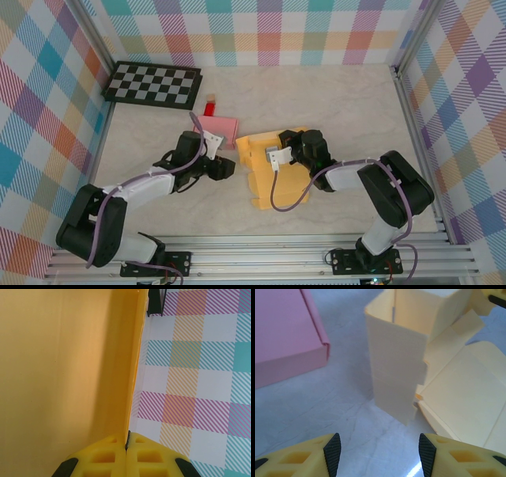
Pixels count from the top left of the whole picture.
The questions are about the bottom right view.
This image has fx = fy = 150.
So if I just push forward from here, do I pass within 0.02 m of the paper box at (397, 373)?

No.

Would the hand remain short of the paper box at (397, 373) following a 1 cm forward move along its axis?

Yes.

